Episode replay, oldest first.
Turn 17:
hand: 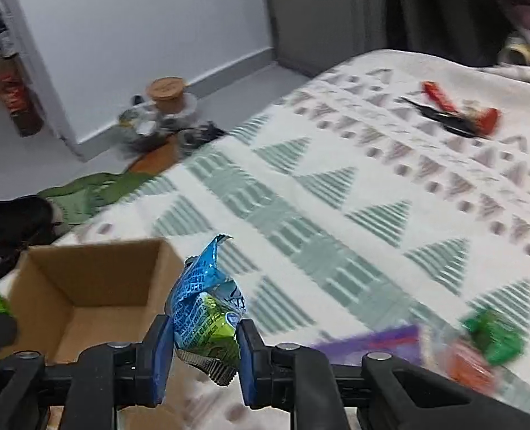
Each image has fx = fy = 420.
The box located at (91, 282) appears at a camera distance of 37.7 cm.
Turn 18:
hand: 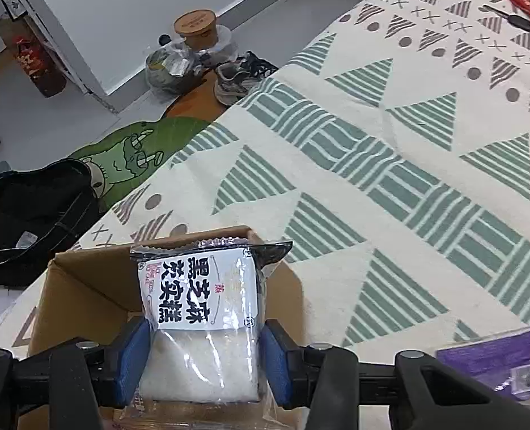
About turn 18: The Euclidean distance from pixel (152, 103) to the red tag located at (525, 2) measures 112.3 cm.
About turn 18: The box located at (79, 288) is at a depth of 28.6 cm.
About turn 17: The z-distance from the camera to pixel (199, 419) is 31.6 cm.
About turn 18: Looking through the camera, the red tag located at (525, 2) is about 40.8 cm away.
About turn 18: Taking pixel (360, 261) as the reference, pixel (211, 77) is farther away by 94.9 cm.
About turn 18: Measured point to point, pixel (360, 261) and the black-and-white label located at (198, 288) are 19.8 cm apart.
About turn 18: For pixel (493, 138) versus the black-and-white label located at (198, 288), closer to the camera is the black-and-white label located at (198, 288).
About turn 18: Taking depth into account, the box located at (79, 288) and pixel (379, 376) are 25.5 cm apart.
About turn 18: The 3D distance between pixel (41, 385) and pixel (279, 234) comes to 27.0 cm.
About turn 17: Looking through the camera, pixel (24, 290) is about 34.2 cm away.
